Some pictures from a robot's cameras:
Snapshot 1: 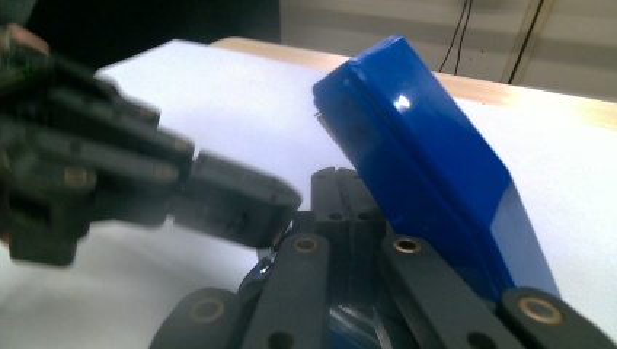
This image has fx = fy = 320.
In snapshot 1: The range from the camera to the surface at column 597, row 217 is seventeen centimetres.
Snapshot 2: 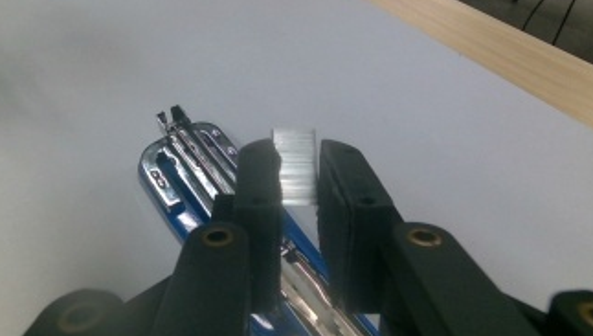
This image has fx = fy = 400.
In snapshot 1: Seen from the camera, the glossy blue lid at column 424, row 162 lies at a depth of six centimetres.
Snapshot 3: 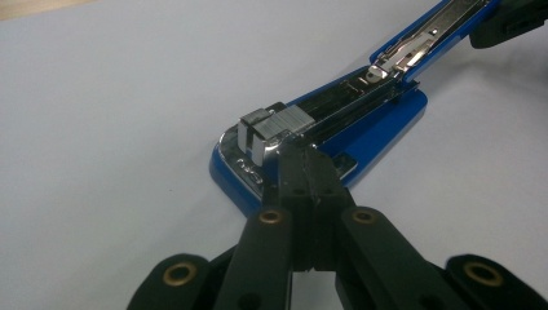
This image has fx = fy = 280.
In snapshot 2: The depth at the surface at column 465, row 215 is twenty-three centimetres.
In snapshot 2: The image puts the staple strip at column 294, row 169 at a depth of nine centimetres.
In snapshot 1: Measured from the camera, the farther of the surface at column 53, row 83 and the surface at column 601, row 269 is the surface at column 601, row 269.
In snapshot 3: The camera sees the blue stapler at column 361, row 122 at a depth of fourteen centimetres.
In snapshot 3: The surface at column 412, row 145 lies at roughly sixteen centimetres from the camera.
